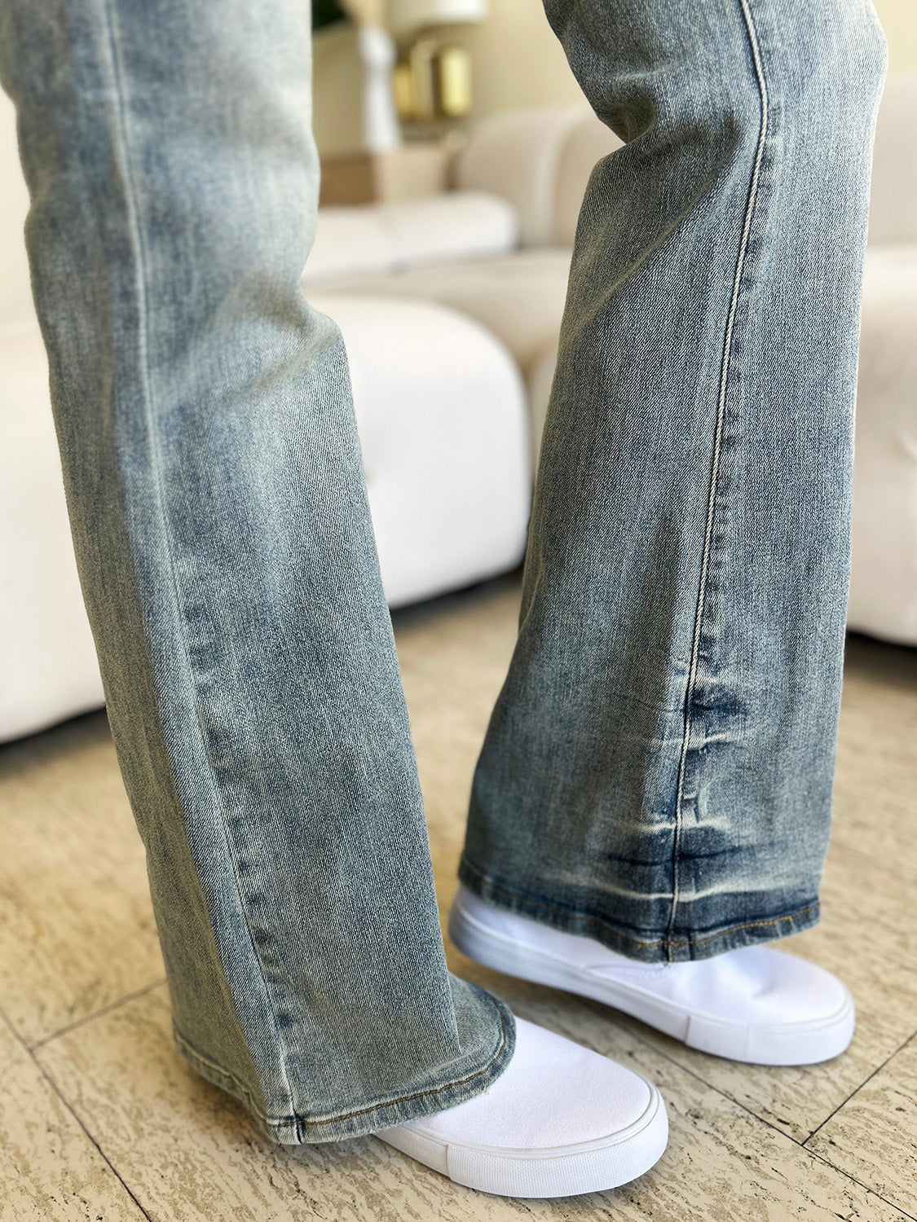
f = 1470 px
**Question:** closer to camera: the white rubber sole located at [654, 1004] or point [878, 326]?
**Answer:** The white rubber sole located at [654, 1004].

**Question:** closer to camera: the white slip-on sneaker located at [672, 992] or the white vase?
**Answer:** The white slip-on sneaker.

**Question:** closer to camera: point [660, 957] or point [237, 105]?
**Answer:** Point [237, 105].

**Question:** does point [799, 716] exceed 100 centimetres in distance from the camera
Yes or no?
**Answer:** No.

